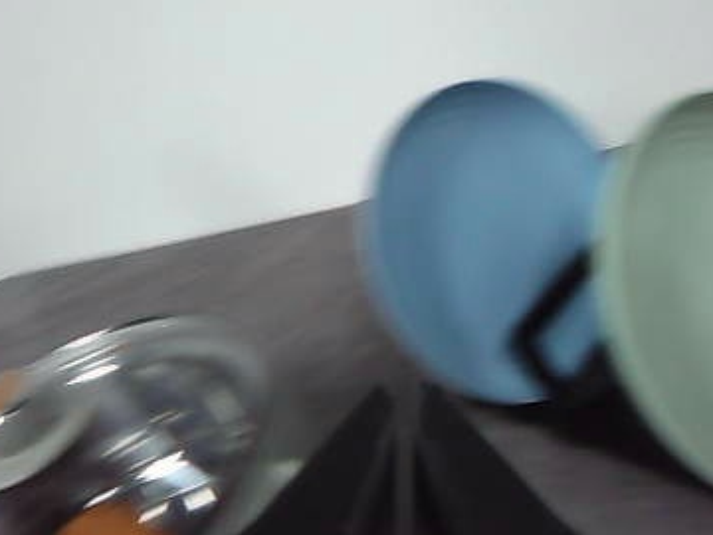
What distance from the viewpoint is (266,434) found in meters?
0.447

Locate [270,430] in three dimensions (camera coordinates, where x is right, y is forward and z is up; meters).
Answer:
(-0.042, 0.452, -0.080)

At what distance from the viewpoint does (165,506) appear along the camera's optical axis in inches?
22.44

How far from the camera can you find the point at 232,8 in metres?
0.802

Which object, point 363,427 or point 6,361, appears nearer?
point 363,427

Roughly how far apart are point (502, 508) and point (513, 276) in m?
0.492

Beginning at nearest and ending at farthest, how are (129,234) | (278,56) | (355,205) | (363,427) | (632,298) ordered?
(363,427) → (632,298) → (278,56) → (355,205) → (129,234)

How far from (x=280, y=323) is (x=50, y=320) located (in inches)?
13.22

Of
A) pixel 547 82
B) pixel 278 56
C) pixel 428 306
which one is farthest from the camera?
pixel 278 56

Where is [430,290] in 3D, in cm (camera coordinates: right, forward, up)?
(4.5, 53.8, -1.4)

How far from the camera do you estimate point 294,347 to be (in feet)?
2.430

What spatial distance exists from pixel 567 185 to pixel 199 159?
0.469m

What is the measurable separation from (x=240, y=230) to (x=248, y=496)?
0.568m

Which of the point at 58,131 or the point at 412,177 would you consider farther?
the point at 58,131

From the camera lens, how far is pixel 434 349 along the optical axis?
52.2cm

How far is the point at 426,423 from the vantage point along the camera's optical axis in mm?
101

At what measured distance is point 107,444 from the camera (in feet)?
1.844

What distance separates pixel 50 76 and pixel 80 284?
0.796ft

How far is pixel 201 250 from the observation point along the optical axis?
0.968 meters

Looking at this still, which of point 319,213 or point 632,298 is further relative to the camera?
point 319,213

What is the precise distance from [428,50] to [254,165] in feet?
0.786

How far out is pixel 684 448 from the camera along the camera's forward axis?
1.249ft

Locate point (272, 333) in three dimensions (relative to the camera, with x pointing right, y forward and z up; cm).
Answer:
(-7.1, 77.1, -5.6)
